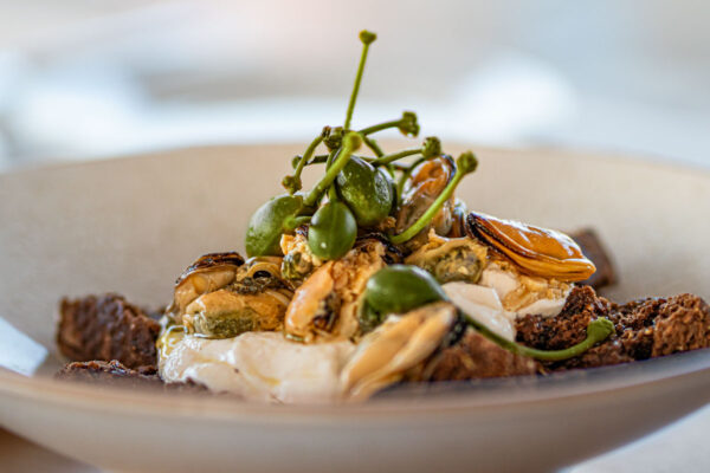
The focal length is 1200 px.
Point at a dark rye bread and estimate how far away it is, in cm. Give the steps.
Position in the image: (122, 376)
Opposite edges: (59, 370), (206, 388)
Size in the image = √((206 − 59)² + (388 − 370)²) = 148 px
Real size ≈ 3.8 cm
Depth = focal length × real size ÷ size in the image = 1200 × 3.8 ÷ 148 = 30.8 cm
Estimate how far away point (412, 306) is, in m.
0.277
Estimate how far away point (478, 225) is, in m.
0.323
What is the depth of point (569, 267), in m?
0.322
